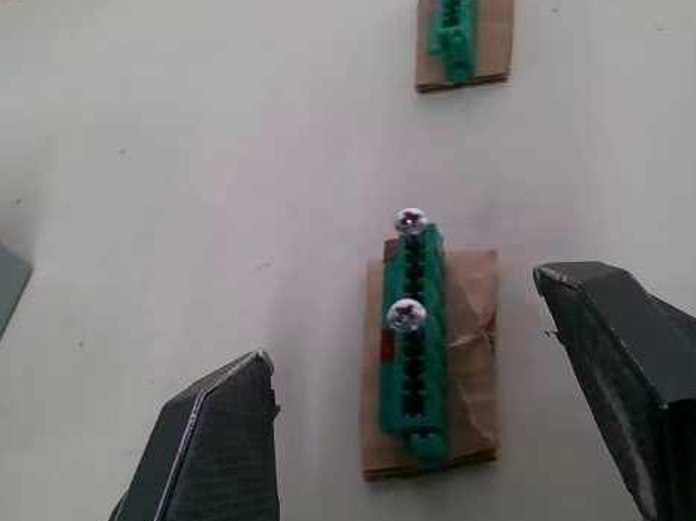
From the brown card at (496,18), how far is the small green terminal block at (412,409)? Tell me briefly.

About 11.2 centimetres, straight-line.

For a two-finger grasp, how wide is the small green terminal block at (412,409)? Tell me briefly.

Close to 1.2 centimetres.

Can u tell how long the small green terminal block at (412,409) is
Answer in a sentence.

My estimate is 4.8 centimetres.

